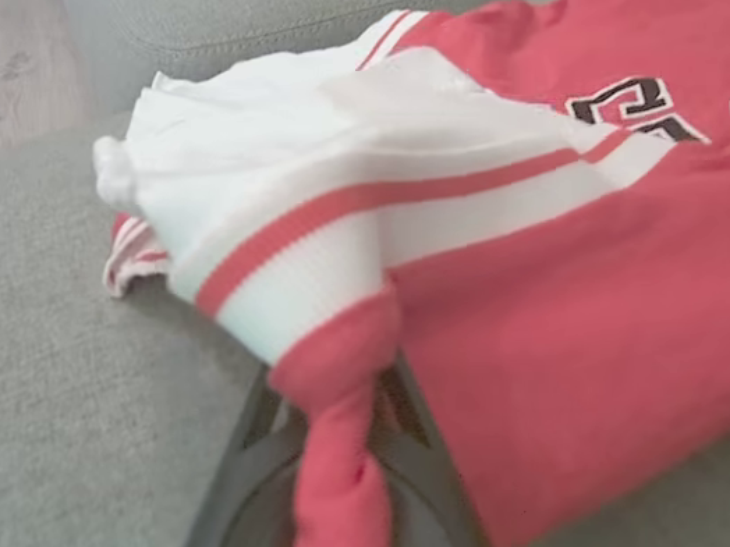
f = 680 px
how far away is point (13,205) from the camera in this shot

The camera is 24.7 cm from point (13,205).

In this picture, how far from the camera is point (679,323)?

That's 14.2 cm.

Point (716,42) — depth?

Depth: 27.9 cm.

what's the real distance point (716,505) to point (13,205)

24.1 cm

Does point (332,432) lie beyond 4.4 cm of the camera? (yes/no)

Yes.

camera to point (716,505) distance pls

Depth: 13.7 cm.

